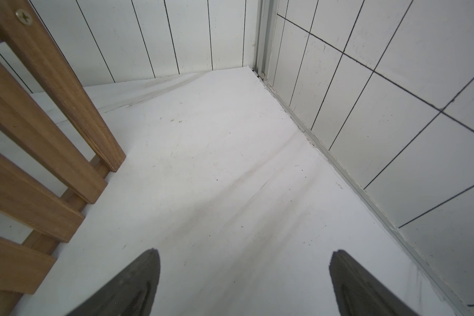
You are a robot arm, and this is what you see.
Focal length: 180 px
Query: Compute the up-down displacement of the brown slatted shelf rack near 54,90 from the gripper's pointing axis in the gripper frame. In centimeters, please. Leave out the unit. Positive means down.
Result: -7
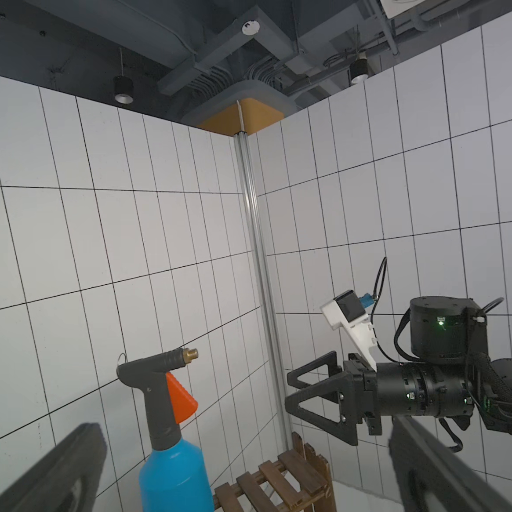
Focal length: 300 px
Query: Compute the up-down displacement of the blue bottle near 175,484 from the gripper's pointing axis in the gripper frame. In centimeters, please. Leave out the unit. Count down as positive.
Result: 31
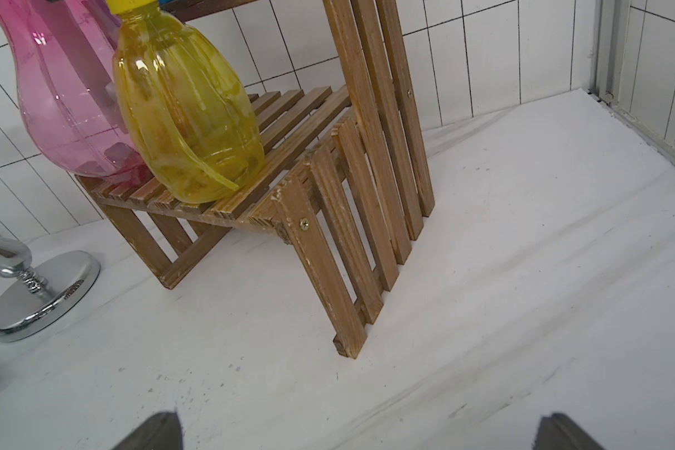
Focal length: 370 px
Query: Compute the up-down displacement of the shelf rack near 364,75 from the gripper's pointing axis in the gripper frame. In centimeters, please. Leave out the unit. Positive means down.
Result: -5
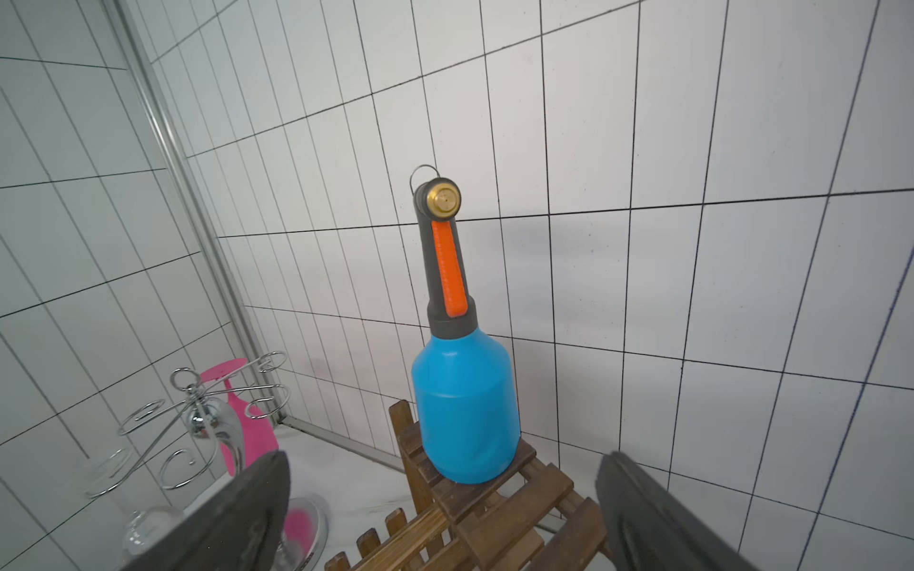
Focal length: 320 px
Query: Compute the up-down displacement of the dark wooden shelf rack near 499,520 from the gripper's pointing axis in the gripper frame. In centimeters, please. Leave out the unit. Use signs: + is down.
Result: 19
